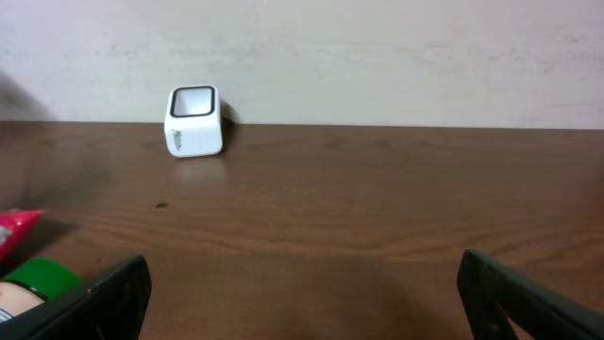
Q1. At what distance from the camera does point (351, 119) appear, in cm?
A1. 60.5

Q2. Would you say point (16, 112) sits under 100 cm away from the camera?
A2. yes

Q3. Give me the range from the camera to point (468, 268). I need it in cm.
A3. 9.0

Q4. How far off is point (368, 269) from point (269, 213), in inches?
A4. 5.4

